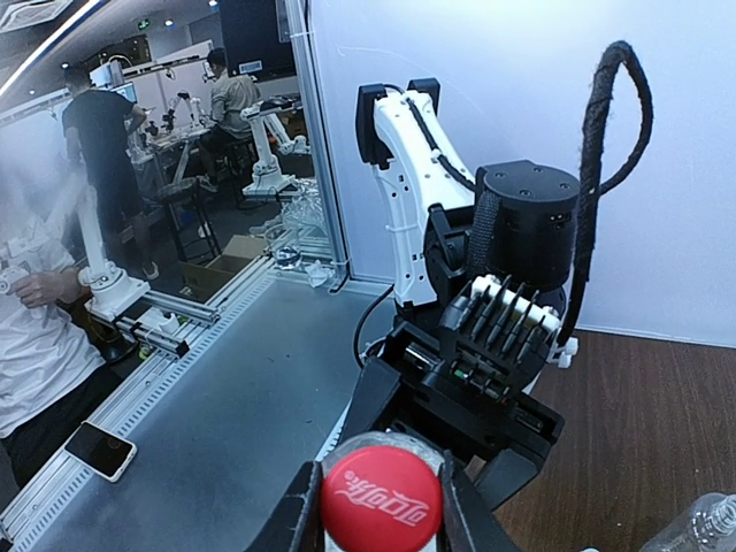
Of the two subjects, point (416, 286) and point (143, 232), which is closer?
point (416, 286)

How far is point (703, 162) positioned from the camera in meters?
0.449

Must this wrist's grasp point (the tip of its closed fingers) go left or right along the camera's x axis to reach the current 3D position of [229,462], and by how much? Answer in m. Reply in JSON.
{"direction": "left", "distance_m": 0.214}

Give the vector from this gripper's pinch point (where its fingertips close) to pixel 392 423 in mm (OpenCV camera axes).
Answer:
(8, 20, 93)

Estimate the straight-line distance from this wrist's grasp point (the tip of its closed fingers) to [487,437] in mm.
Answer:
93

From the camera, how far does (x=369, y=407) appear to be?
0.554 feet

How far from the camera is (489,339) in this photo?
10.9 cm

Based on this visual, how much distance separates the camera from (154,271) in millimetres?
2676

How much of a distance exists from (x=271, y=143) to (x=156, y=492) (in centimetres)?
118.3

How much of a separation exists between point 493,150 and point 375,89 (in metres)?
0.281

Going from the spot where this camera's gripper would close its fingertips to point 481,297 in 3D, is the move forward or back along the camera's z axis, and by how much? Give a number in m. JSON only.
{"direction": "forward", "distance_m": 0.023}

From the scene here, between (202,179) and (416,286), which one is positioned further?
(202,179)

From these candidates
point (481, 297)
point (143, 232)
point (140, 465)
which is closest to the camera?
point (481, 297)

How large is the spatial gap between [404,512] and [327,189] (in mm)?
730

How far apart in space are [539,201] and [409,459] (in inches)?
5.62

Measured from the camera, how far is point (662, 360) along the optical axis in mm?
540

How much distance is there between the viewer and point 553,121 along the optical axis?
20.78 inches

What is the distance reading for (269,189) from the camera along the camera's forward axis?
52.27 inches

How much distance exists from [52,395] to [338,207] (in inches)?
33.03

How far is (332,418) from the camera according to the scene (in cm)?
56.0

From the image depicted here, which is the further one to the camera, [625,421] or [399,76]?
[399,76]

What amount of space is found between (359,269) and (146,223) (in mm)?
2765

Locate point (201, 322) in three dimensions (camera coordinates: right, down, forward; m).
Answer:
(-0.379, 0.108, 0.803)

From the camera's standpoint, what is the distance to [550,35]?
0.459m

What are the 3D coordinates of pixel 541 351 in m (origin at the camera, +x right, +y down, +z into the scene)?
(0.051, 0.024, 0.110)

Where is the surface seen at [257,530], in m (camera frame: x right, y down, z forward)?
(-0.149, 0.329, 0.410)

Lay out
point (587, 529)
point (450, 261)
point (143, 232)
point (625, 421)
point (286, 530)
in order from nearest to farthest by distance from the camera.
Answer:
point (286, 530) → point (450, 261) → point (587, 529) → point (625, 421) → point (143, 232)
